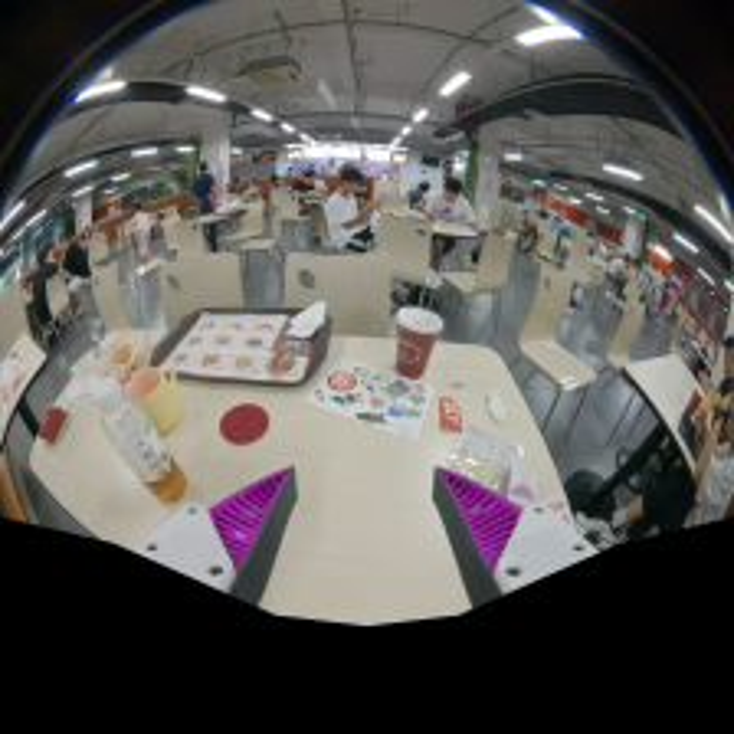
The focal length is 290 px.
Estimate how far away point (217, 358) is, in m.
0.574
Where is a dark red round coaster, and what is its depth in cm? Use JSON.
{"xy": [247, 424], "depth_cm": 45.2}
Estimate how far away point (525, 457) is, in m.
0.432
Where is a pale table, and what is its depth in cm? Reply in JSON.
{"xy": [345, 493], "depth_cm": 37.5}
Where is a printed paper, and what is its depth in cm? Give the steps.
Position in the image: (371, 394)
Opposite edges: (321, 382), (424, 413)
Size in the image = sqrt((424 - 321)^2 + (413 - 382)^2) = 108 px
True size: about 20.7 cm
Distance = focal length * true size / size in the image = 290 * 20.7 / 108 = 55.6 cm
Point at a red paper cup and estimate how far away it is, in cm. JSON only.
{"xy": [417, 342], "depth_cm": 52.6}
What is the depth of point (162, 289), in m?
0.837
